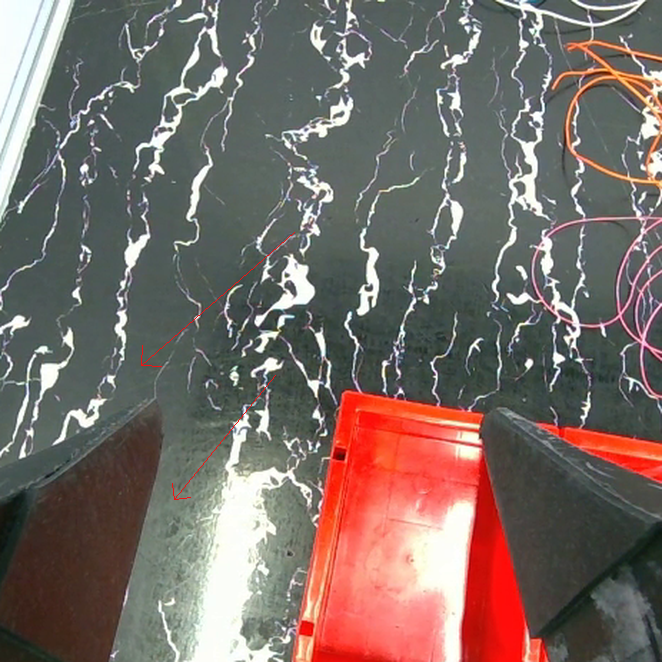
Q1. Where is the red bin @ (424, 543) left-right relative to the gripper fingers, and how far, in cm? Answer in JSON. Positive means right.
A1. {"right_cm": 6.1}

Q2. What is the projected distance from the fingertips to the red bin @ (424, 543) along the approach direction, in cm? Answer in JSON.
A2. {"value_cm": 5.5}

